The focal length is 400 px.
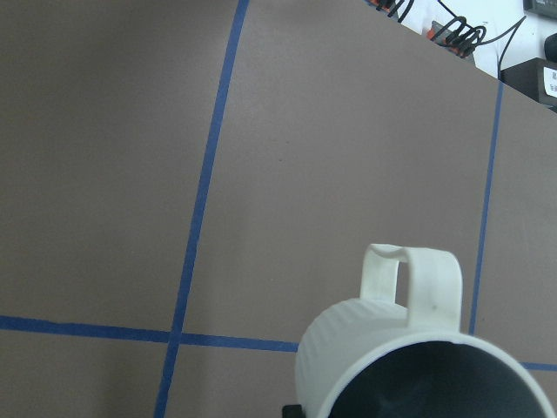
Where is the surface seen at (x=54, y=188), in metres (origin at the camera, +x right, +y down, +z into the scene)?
(-0.179, -0.018, 0.323)

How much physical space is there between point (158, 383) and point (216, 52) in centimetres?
30.9

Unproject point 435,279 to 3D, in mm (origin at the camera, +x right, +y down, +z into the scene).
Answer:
(68, 30, 175)

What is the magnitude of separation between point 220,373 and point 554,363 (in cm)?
54.6

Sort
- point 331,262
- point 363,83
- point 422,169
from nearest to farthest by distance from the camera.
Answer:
1. point 331,262
2. point 363,83
3. point 422,169

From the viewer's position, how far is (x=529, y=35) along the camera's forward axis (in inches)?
31.64

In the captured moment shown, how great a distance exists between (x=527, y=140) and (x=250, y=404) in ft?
1.804

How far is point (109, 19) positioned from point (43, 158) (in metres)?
0.133

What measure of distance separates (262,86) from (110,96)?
0.480ft

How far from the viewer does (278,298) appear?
1.343ft

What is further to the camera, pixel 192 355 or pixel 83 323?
pixel 192 355

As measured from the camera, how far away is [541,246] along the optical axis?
619 millimetres

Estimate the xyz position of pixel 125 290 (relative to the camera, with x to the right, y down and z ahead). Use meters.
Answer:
(-0.130, 0.067, 0.344)

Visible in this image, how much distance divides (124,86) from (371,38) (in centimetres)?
29.2

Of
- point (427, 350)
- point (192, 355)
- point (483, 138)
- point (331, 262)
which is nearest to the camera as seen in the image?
point (427, 350)

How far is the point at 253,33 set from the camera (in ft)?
1.344

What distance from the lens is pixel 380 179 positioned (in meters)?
0.478

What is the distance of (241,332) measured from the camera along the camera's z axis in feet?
1.278

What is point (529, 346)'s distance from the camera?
594 millimetres

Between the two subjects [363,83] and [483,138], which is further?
[483,138]

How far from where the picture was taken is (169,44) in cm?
37.0

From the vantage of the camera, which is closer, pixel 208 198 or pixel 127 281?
pixel 127 281

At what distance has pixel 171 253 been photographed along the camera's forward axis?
36.3 centimetres
